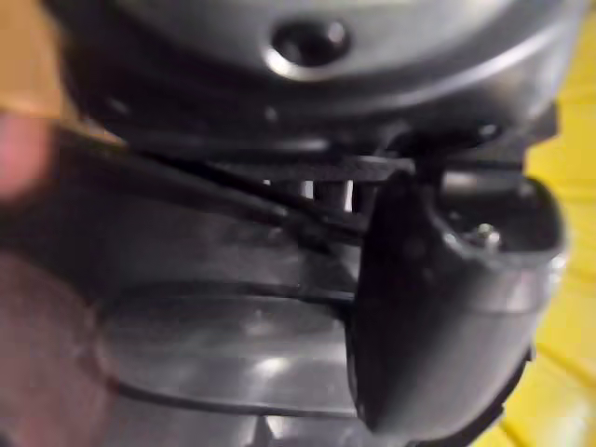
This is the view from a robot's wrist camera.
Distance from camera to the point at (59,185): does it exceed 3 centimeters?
yep

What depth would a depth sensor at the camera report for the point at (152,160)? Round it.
6 centimeters

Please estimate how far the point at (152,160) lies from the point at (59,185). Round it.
2 centimeters

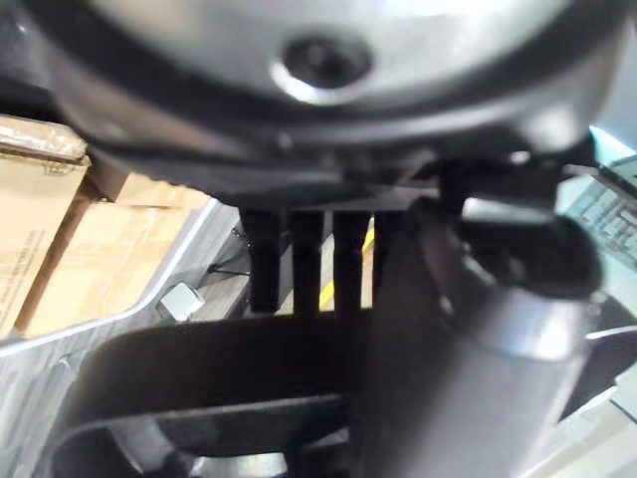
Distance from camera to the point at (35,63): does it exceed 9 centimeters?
yep

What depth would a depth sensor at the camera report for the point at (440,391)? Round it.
5 centimeters

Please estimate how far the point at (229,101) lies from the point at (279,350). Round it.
7 centimeters

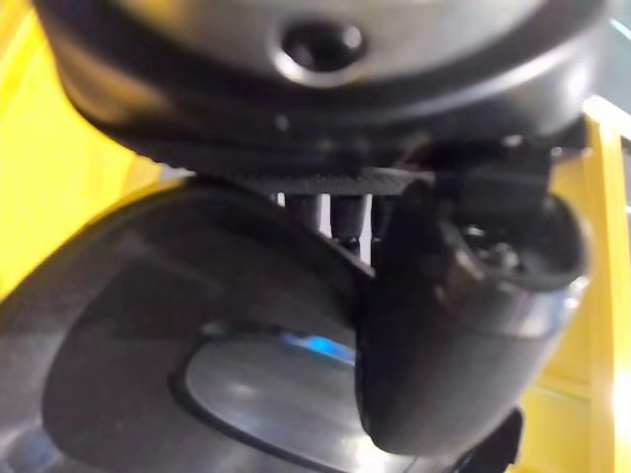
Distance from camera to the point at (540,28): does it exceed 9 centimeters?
nope

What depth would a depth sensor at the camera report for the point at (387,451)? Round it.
7 centimeters

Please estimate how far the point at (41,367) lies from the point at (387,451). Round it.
9 centimeters

